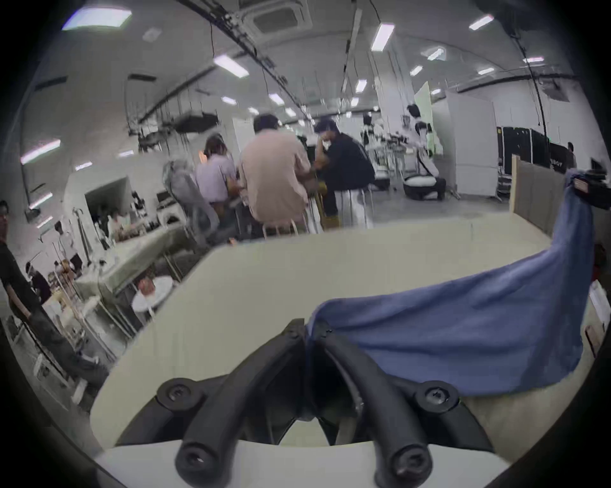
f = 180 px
how far away is pixel (389, 189) from the camera in this shot
(A) 6 ft (B) 19 ft (C) 11 ft (D) 3 ft
-> (C) 11 ft
Can you tell how far pixel (177, 151) is from the camera?
(A) 2 ft (B) 17 ft (C) 8 ft (D) 4 ft
-> (B) 17 ft
Depth-wise, pixel (213, 109) or pixel (274, 263): which comes first?
(A) pixel (213, 109) (B) pixel (274, 263)
-> (B) pixel (274, 263)
